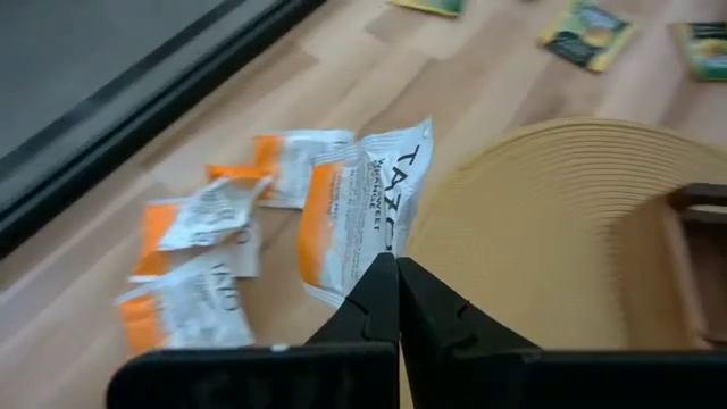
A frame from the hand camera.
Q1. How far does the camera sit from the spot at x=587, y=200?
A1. about 10.9 inches

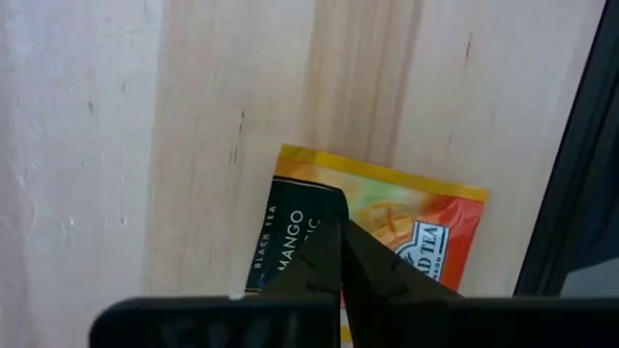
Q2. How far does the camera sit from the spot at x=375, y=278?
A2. about 2.7 inches

